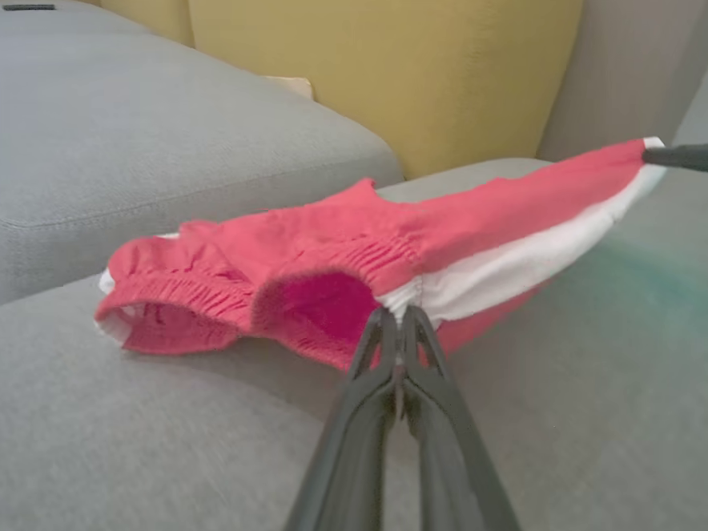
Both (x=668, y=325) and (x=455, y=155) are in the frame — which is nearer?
(x=668, y=325)

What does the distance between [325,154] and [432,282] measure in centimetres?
50.0

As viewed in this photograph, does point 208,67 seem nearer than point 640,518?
No

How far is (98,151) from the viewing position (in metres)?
0.48

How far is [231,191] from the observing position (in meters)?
0.50

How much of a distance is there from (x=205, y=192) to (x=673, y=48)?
76.2 centimetres

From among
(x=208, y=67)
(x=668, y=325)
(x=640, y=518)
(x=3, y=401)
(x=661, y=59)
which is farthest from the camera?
(x=208, y=67)

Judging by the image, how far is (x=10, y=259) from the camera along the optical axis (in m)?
0.41

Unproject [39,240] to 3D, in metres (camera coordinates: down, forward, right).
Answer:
(-0.024, 0.405, -0.305)

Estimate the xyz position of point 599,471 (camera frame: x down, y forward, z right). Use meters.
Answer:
(0.095, 0.163, 0.113)

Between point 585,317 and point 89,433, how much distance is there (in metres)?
0.28

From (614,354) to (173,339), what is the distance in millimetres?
255

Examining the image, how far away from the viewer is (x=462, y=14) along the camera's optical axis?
0.56 m

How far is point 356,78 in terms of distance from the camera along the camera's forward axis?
0.76 metres

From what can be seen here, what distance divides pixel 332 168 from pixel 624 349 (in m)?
0.45

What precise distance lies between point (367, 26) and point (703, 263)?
2.085ft

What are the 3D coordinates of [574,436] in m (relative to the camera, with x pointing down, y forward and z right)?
(0.084, 0.176, 0.108)

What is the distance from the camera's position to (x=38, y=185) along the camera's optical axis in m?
0.43

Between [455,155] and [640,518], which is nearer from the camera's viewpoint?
[640,518]

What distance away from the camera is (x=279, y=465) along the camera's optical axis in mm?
161

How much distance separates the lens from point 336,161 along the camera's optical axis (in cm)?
59.1

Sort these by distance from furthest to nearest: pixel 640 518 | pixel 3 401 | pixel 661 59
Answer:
pixel 661 59, pixel 3 401, pixel 640 518

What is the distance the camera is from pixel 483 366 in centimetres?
20.9
